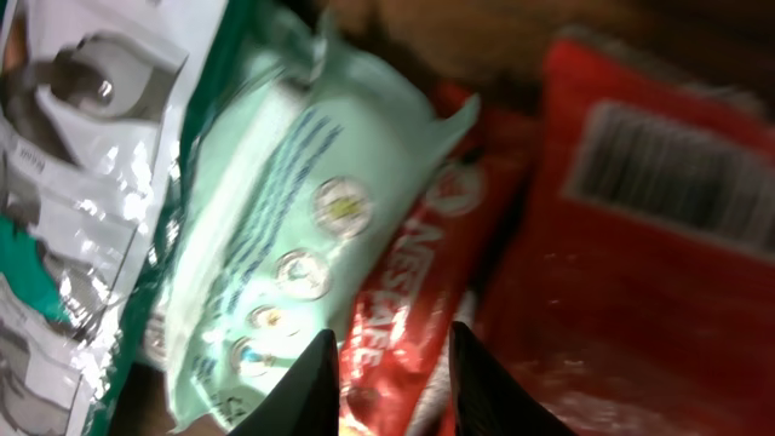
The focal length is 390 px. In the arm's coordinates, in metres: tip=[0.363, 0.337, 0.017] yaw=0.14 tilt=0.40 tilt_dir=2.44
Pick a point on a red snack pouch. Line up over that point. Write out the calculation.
Red snack pouch: at (426, 296)
Where the gripper would land: (392, 345)
Error right in the picture ≈ 0.009 m
Error up in the picture ≈ 0.015 m
Picture right, in the arm's axes = (cos(yaw), sin(yaw)) = (cos(0.14), sin(0.14)) = (0.990, 0.140)
Picture up, in the arm's axes = (-sin(yaw), cos(yaw)) = (-0.140, 0.990)
Move = error right × picture right + error up × picture up = 0.009 × (0.990, 0.140) + 0.015 × (-0.140, 0.990) = (0.007, 0.016) m
Target = tip + move = (0.363, 0.337) + (0.007, 0.016) = (0.370, 0.353) m
Distance to move = √(0.007² + 0.016²) = 0.017 m
Lined up already (within 0.02 m)? 0.017 < 0.02, so yes
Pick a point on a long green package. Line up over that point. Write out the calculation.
Long green package: at (329, 138)
Where the gripper would land: (392, 345)
Error right in the picture ≈ -0.011 m
Error up in the picture ≈ 0.053 m
Picture right, in the arm's axes = (cos(yaw), sin(yaw)) = (cos(0.14), sin(0.14)) = (0.990, 0.140)
Picture up, in the arm's axes = (-sin(yaw), cos(yaw)) = (-0.140, 0.990)
Move = error right × picture right + error up × picture up = -0.011 × (0.990, 0.140) + 0.053 × (-0.140, 0.990) = (-0.018, 0.051) m
Target = tip + move = (0.363, 0.337) + (-0.018, 0.051) = (0.345, 0.388) m
Distance to move = √((-0.018)² + 0.051²) = 0.054 m
Lined up already (within 0.02 m)? 0.054 ≥ 0.02, so no
